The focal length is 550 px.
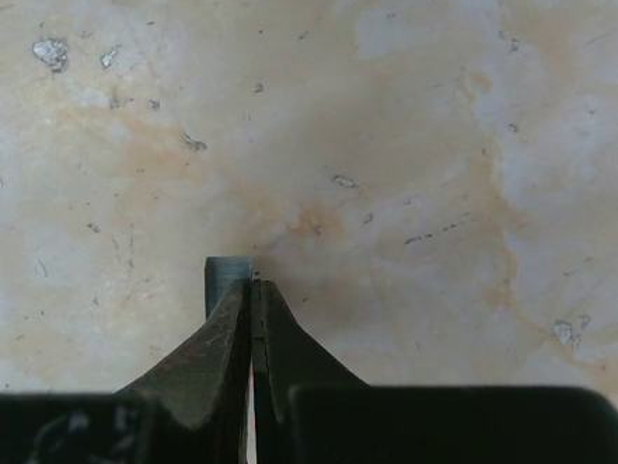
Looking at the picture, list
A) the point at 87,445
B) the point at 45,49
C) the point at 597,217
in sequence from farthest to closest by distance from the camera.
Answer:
the point at 597,217
the point at 45,49
the point at 87,445

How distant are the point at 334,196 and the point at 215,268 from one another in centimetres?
3.9

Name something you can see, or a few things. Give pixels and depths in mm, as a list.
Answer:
- staples (224,271): 154 mm
- table (493,84): 152 mm

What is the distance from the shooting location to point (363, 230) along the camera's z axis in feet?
0.526

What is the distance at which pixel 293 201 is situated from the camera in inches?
6.11

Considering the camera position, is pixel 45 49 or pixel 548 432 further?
pixel 45 49

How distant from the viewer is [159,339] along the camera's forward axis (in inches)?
6.45

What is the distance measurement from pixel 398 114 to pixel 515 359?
0.087 meters

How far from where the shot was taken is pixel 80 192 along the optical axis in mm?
148

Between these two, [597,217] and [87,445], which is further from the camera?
[597,217]

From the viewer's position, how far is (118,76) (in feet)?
0.458

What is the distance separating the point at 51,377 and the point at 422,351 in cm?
11.5

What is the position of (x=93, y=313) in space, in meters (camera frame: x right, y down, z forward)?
(-0.064, 0.024, 0.159)

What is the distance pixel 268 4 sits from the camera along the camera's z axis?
13.9cm

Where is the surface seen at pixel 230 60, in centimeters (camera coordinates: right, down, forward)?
(-2.1, -4.5, 14.2)

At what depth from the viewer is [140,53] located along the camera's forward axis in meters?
0.139

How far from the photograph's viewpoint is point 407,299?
16.9 cm

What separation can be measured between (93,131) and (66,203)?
0.022 m
